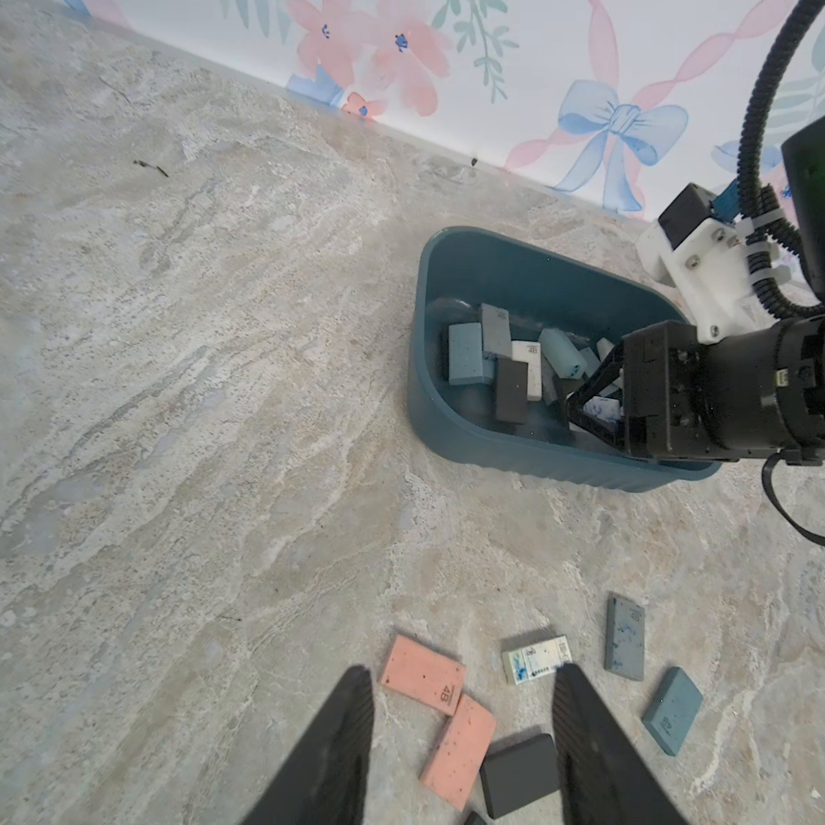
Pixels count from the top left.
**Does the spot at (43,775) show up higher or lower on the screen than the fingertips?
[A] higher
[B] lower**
B

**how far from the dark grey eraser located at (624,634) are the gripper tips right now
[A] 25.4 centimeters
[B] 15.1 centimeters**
A

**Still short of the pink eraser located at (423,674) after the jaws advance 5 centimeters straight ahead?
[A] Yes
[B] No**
A

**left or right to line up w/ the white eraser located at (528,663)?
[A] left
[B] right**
B

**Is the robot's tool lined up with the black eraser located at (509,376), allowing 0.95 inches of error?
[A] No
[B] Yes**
A

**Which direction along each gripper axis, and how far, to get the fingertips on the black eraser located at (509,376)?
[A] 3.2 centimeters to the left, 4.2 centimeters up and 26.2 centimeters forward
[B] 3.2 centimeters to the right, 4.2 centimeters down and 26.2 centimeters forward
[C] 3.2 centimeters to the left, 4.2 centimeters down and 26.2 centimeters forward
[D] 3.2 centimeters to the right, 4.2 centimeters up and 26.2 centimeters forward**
B

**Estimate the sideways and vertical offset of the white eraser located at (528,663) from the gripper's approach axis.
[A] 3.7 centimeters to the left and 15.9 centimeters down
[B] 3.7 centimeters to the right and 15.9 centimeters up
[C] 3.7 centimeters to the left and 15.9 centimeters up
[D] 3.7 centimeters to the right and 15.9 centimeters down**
D

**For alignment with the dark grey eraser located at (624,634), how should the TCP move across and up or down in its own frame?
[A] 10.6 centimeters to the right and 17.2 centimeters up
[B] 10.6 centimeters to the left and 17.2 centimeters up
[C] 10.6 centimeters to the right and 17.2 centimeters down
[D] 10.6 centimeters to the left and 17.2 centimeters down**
C

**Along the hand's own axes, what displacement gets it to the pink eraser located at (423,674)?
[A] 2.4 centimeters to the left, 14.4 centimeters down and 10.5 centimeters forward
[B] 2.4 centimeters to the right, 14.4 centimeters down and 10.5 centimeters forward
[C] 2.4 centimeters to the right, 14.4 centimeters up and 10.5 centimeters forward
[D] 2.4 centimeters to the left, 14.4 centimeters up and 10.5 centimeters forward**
A

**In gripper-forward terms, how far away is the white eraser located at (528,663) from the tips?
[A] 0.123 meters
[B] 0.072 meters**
A

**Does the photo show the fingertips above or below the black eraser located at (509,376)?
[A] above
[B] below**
B

